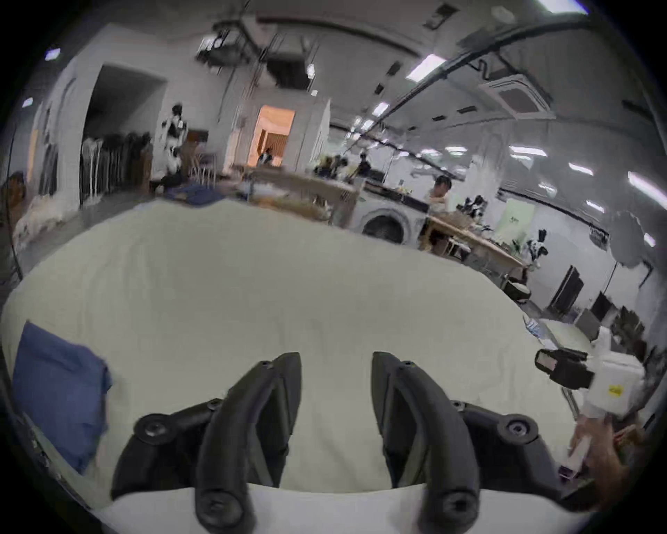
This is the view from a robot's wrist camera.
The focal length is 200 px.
Say the depth of the surface at 467,322. Answer in mm. Roughly is fine. Don't use digits. Answer: Five hundred ten millimetres
does the surface at 306,277 sit further than 800 millimetres away from the lens
(yes/no) Answer: No
Given 110 millimetres, is the surface at 304,394 nearer the camera than that? (yes/no) Answer: No
Depth reading at the surface at 240,266? Answer in mm. Roughly is fine. Don't use digits. Answer: Four hundred thirty-five millimetres
In this picture, how far from the camera is the surface at 324,261? Answer in mm. Roughly is fine. Don't use digits. Answer: Five hundred ninety-five millimetres
Tell me the distance between the camera and the surface at 352,396. Answer in mm. Roughly is fine. Don't use digits. Answer: Two hundred forty millimetres
Estimate the camera's range to the surface at 444,217. Answer in mm. Roughly is fine. Don't use digits. Answer: One thousand eight hundred sixteen millimetres
